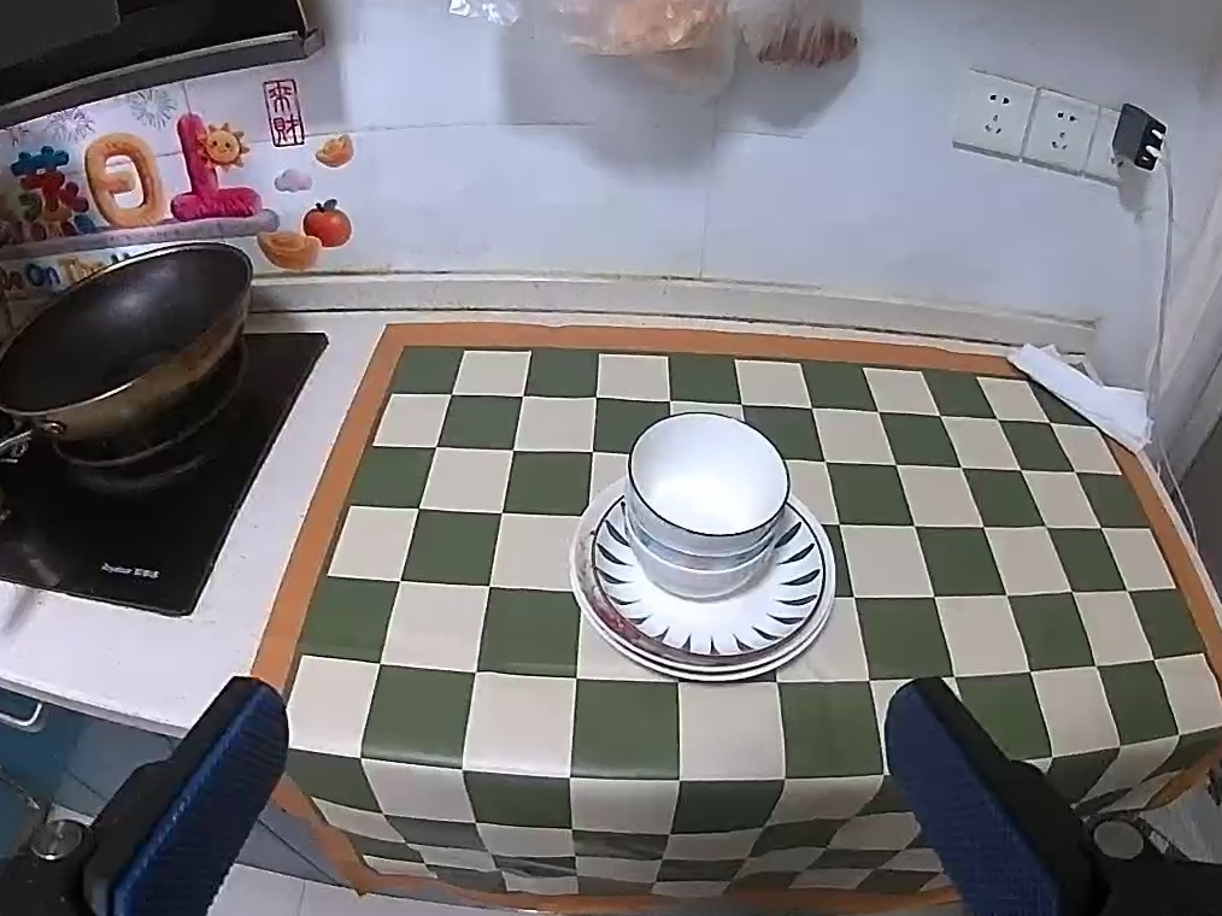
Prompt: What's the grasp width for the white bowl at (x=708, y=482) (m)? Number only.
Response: 0.115

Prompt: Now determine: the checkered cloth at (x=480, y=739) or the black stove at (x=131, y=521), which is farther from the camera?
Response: black stove

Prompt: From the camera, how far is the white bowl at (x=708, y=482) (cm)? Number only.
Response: 54.1

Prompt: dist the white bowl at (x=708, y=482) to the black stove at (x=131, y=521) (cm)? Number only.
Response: 56.5

